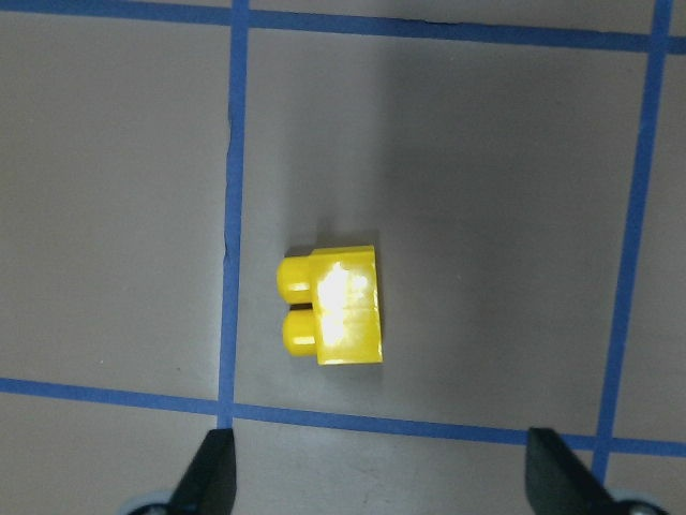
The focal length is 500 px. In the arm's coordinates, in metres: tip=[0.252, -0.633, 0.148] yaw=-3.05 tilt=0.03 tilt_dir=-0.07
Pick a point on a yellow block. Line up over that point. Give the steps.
Yellow block: pixel (337, 327)
Spot straight below the gripper: (376, 339)
Error right in the image ≈ -0.021 m
Error up in the image ≈ 0.007 m
Image right, in the arm's axes = (cos(yaw), sin(yaw)) = (cos(-3.05), sin(-3.05)) = (-0.996, -0.091)
Image up, in the arm's axes = (-sin(yaw), cos(yaw)) = (0.091, -0.996)
Move = error right · image right + error up · image up = -0.021 · (-0.996, -0.091) + 0.007 · (0.091, -0.996) = (0.022, -0.005) m
Goal = tip + move = (0.252, -0.633) + (0.022, -0.005) = (0.274, -0.638) m
Distance to move = √(0.022² + (-0.005)²) = 0.023 m
Lined up already (within 0.02 m)? 0.023 ≥ 0.02, so no
